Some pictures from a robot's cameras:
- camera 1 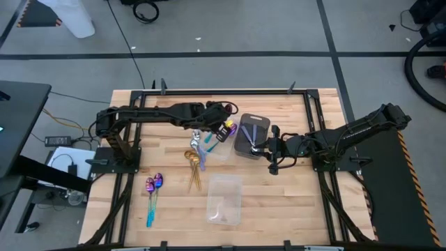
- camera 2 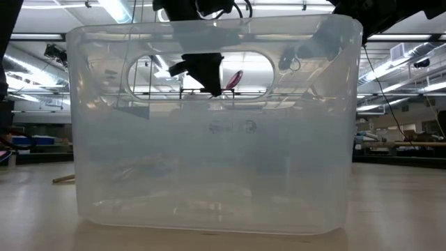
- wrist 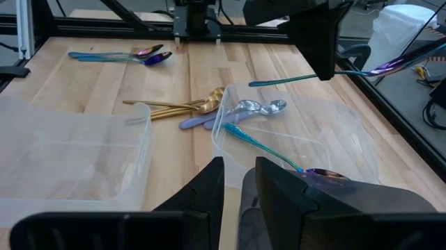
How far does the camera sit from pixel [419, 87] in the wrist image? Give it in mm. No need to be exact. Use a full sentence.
Measured from the camera, pixel [419, 87] in the wrist image is 2262 mm away.
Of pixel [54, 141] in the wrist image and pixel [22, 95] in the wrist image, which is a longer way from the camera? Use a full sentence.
As for pixel [54, 141] in the wrist image and pixel [22, 95] in the wrist image, the farther away is pixel [22, 95] in the wrist image.
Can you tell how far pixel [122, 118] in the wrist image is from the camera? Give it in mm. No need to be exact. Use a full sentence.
Relative to the camera, pixel [122, 118] in the wrist image sits at a depth of 383 mm.
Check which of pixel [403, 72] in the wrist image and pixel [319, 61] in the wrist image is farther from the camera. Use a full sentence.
Of the two, pixel [403, 72] in the wrist image and pixel [319, 61] in the wrist image, the farther is pixel [403, 72] in the wrist image.
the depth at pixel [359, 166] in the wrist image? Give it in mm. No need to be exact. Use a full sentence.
From where the picture was taken, pixel [359, 166] in the wrist image is about 364 mm away.
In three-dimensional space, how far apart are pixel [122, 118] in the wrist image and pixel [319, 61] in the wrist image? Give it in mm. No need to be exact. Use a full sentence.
The vector from pixel [122, 118] in the wrist image to pixel [319, 61] in the wrist image has a length of 315 mm.
